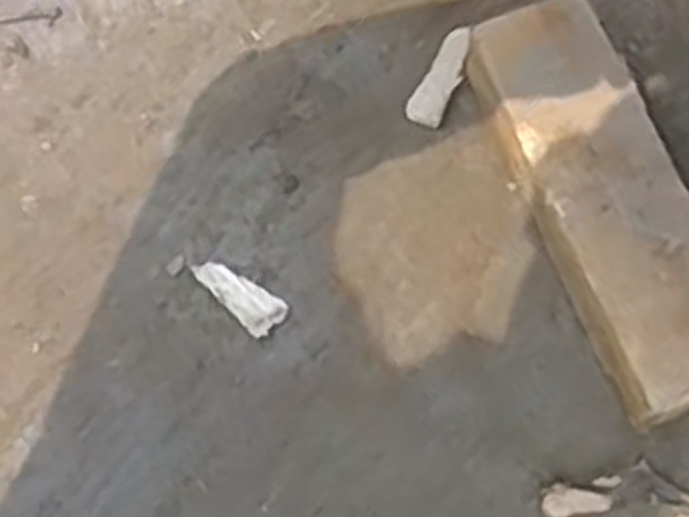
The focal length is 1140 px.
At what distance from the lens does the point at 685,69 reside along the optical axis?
599 mm

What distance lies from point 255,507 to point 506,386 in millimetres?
130

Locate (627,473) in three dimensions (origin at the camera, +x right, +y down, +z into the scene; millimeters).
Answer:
(129, 98, 522)

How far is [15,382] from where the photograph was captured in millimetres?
556

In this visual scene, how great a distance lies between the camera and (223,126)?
60.3 cm

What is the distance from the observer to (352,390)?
0.548 metres

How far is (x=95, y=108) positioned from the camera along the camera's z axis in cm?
61.0

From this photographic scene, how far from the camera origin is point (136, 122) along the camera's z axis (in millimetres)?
606

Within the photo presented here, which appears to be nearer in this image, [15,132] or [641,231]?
[641,231]

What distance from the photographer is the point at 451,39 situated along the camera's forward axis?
2.004ft

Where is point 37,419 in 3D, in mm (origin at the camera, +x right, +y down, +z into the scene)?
(-147, 77, 549)

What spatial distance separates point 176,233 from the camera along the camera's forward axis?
581mm

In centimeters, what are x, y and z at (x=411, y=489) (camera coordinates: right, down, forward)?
(3.1, 10.7, 52.7)

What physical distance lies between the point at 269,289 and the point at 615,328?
16.9 cm

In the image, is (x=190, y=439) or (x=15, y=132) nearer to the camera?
(x=190, y=439)

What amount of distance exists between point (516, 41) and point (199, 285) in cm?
19.7

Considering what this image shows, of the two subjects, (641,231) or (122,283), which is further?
(122,283)

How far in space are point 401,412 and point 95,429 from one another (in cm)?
14.5

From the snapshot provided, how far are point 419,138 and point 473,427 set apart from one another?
6.10 inches

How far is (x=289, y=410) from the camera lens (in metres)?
0.545

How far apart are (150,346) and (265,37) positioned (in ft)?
0.602
